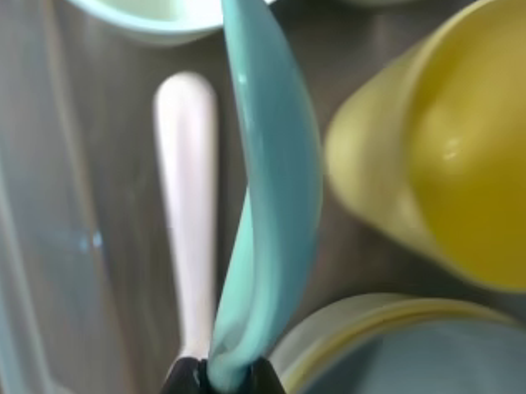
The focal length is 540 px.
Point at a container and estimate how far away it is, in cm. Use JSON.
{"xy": [44, 80], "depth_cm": 20.6}
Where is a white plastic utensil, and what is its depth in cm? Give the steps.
Location: (187, 135)
Endpoints: (167, 215), (215, 215)
Apparent size = 215 - 167 = 48 px
Physical size ~ 1.9 cm
Distance = focal length * physical size / apparent size = 540 * 1.9 / 48 = 21.4 cm
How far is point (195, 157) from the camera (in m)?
0.207
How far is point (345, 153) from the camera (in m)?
0.196
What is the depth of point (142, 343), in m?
0.222
